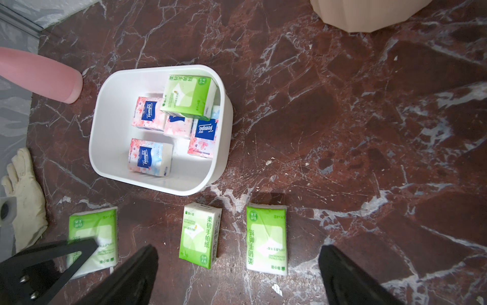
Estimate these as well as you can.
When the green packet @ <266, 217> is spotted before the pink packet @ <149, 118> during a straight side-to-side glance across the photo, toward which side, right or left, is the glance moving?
left
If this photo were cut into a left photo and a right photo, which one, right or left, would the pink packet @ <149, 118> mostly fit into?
left
